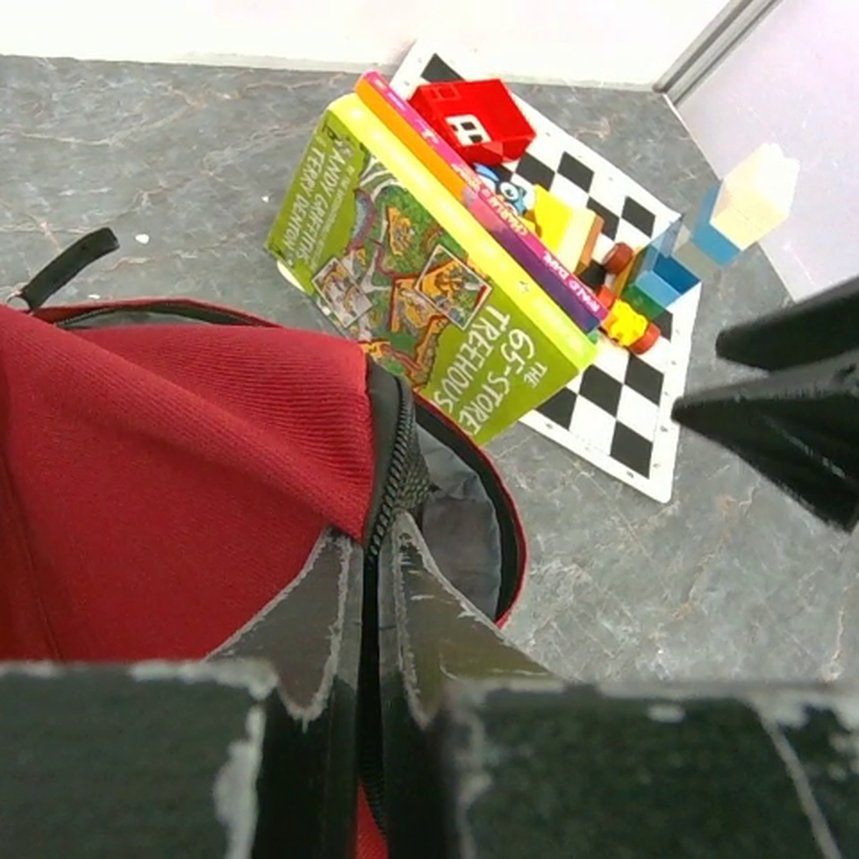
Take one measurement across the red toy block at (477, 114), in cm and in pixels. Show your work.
Physical span ≈ 8.9 cm
Edge pixels: (445, 83), (519, 156)
Apparent span = sqrt((519 - 445)^2 + (156 - 83)^2) = 104 px
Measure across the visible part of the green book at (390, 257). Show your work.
Physical span ≈ 19.5 cm
Edge pixels: (300, 165), (536, 405)
Apparent span = sqrt((536 - 300)^2 + (405 - 165)^2) = 337 px
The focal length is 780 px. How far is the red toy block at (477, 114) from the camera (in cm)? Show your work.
Distance = focal length * physical span / apparent span = 780 * 8.9 / 104 = 66.8 cm
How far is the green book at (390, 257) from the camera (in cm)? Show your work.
Distance = focal length * physical span / apparent span = 780 * 19.5 / 337 = 45.1 cm
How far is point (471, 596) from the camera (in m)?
0.389
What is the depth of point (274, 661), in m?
0.079
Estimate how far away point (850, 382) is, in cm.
24.7
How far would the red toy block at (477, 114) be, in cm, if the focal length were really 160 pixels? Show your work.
Distance = focal length * physical span / apparent span = 160 * 8.9 / 104 = 13.7 cm
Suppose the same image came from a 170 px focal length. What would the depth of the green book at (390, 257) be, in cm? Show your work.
Distance = focal length * physical span / apparent span = 170 * 19.5 / 337 = 9.8 cm
